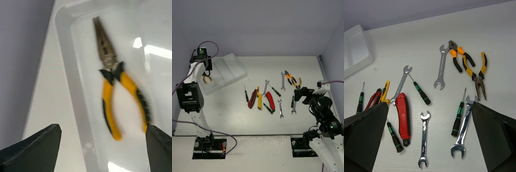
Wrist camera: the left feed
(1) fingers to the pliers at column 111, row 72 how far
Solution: 0.131 m
